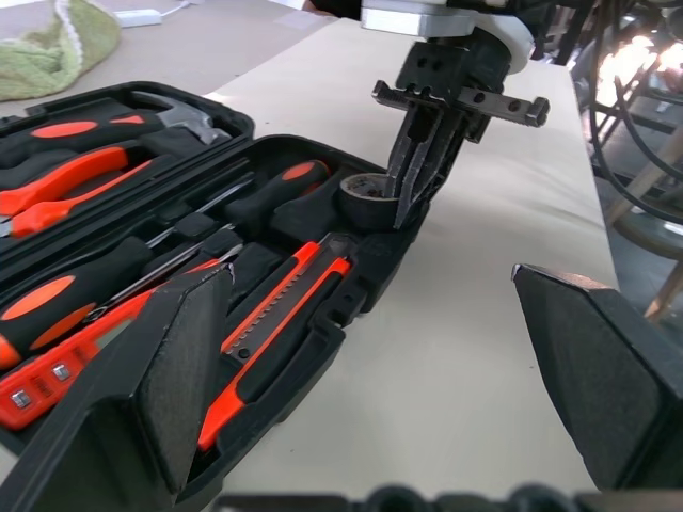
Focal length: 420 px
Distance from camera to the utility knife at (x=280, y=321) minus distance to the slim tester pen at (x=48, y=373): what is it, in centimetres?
4.1 cm
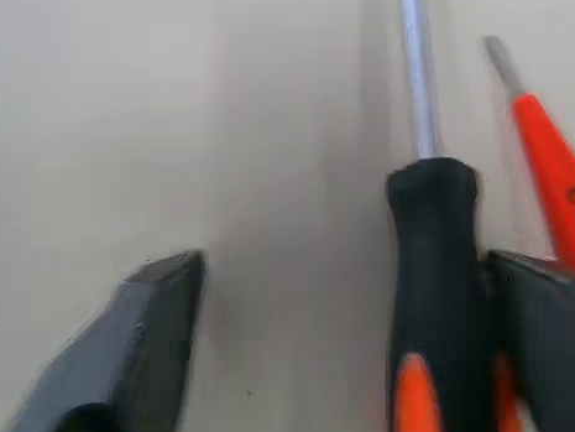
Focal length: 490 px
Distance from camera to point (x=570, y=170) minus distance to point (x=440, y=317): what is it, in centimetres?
2.3 cm
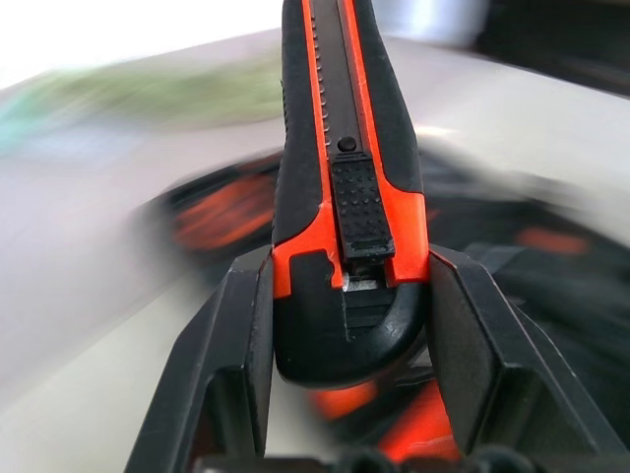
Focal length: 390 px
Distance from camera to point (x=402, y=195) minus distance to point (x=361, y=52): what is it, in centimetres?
-2.7 cm
